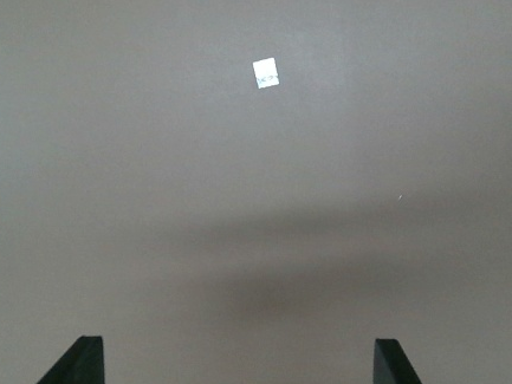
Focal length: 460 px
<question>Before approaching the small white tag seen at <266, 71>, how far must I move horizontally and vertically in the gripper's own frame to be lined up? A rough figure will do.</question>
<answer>Aligning the claw with the small white tag seen at <266, 71> in gripper coordinates takes 1 cm right and 15 cm up.</answer>
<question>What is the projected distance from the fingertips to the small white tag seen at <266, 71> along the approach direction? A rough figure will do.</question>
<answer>Moving straight along its axis, the tool tip reaches the level of the small white tag seen at <266, 71> after 37 cm.</answer>
